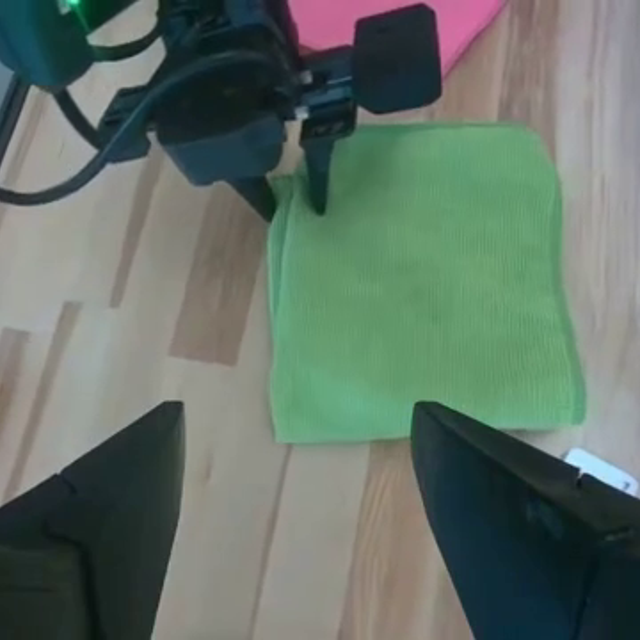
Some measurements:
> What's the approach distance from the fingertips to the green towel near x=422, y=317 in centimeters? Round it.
22
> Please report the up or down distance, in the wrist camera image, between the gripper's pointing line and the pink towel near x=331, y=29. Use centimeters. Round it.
11 up
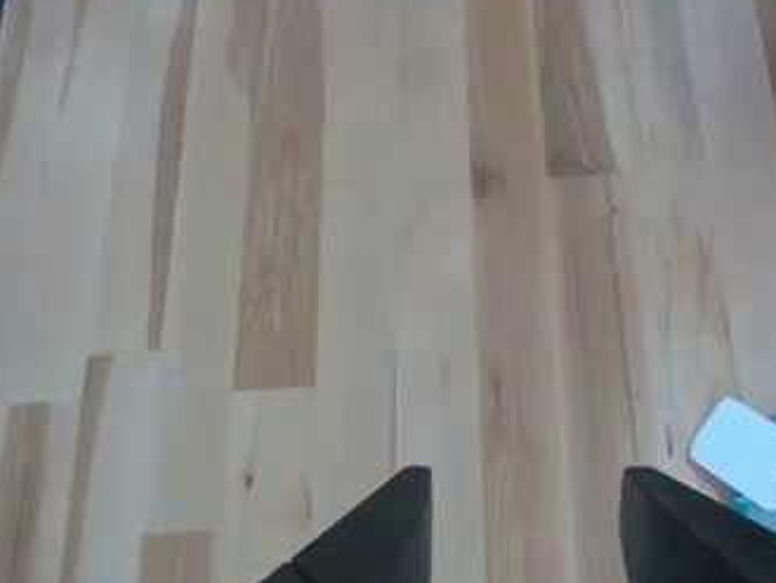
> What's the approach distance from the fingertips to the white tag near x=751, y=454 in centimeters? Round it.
22
